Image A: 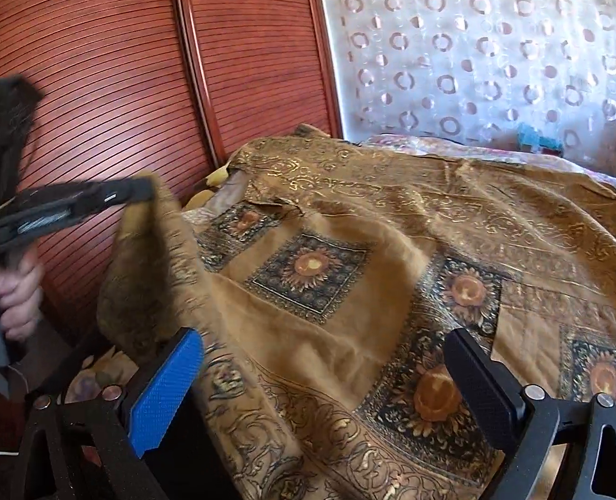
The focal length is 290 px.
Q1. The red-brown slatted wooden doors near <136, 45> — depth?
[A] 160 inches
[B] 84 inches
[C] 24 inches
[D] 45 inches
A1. [C] 24 inches

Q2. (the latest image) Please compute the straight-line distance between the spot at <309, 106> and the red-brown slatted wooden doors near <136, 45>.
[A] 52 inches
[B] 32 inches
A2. [B] 32 inches

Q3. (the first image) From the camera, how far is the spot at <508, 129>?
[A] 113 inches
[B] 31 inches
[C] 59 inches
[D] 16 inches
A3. [C] 59 inches

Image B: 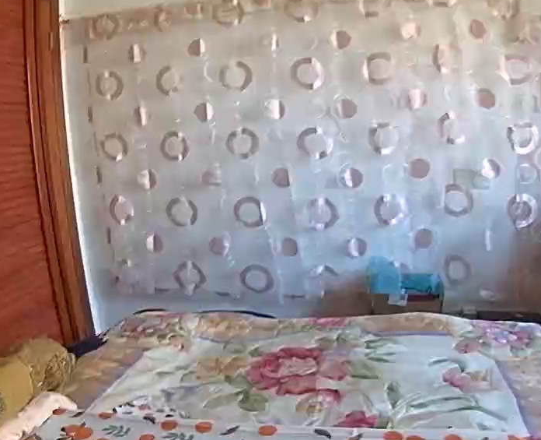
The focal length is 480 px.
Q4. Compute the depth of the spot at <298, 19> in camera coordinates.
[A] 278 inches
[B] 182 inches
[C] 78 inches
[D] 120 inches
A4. [C] 78 inches

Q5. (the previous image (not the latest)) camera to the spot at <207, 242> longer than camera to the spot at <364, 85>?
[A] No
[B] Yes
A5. [A] No

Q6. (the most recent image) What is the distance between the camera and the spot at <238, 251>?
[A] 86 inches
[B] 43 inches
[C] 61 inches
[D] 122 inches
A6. [A] 86 inches

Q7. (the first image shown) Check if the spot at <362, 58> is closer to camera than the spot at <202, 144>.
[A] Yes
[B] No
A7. [B] No

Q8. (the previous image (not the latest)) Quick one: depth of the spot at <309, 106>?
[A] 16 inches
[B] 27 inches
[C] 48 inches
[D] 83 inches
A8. [C] 48 inches

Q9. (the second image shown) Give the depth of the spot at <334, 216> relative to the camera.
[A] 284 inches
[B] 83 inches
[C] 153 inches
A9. [B] 83 inches

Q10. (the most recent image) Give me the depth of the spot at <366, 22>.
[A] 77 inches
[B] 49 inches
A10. [A] 77 inches

